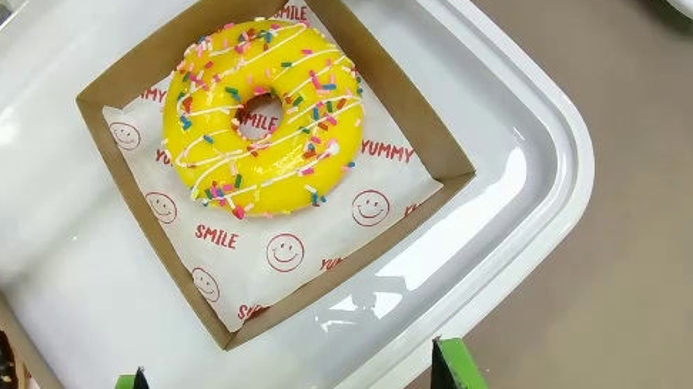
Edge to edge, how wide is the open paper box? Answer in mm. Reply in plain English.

The open paper box measures 138 mm across.

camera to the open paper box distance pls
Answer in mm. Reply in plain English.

The distance from the camera to the open paper box is 241 mm.

